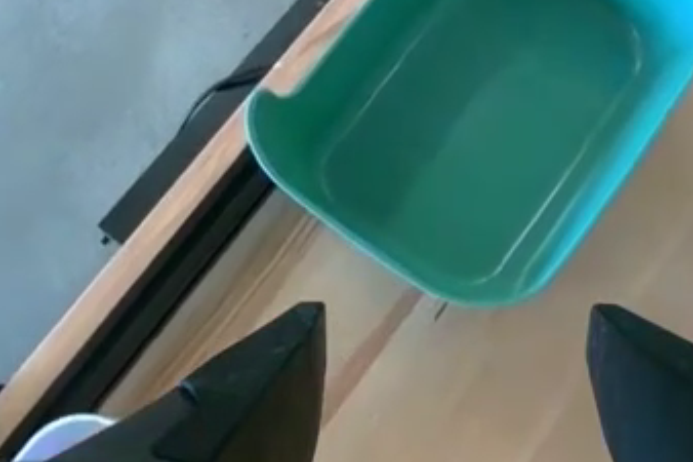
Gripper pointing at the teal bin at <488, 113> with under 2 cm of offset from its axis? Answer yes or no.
No

